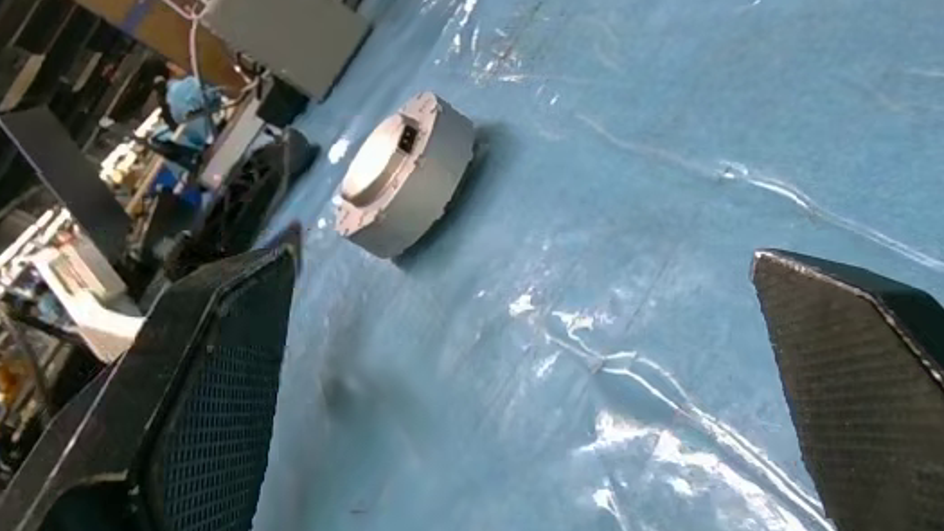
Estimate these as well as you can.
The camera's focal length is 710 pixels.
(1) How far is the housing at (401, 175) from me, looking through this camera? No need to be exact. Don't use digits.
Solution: Thirty-three centimetres
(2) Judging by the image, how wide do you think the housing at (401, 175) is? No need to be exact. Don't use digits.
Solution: Eight centimetres
